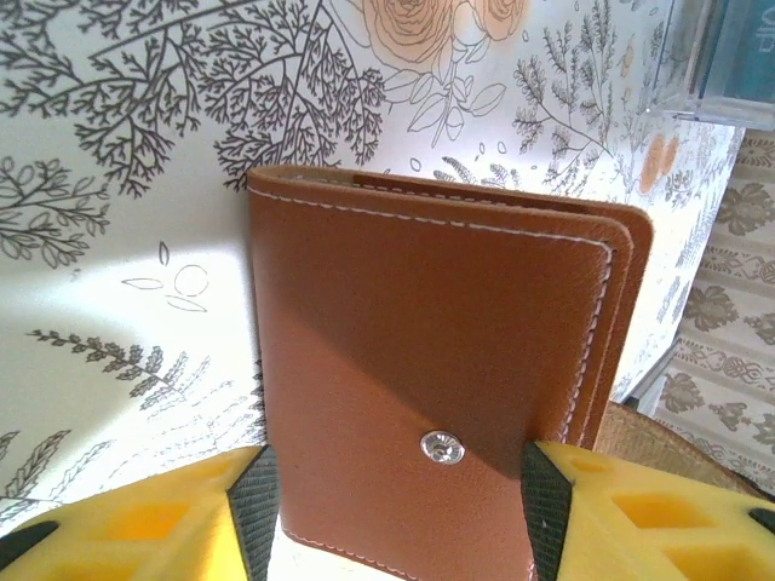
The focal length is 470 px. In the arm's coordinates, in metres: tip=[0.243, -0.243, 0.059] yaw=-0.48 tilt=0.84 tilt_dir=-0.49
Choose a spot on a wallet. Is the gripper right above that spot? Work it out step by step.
Wallet: at (445, 321)
Where the gripper would land: (320, 410)
Error right in the image ≈ 0.013 m
Error up in the image ≈ 0.026 m
Image right, in the arm's axes = (cos(yaw), sin(yaw)) = (cos(-0.48), sin(-0.48)) = (0.887, -0.462)
Image up, in the arm's axes = (-sin(yaw), cos(yaw)) = (0.462, 0.887)
Move = error right × image right + error up × image up = 0.013 × (0.887, -0.462) + 0.026 × (0.462, 0.887) = (0.024, 0.017) m
Goal = tip + move = (0.243, -0.243) + (0.024, 0.017) = (0.267, -0.226) m
Length of the move = √(0.024² + 0.017²) = 0.029 m
Lined up (within 0.02 m)? 0.029 ≥ 0.02, so no
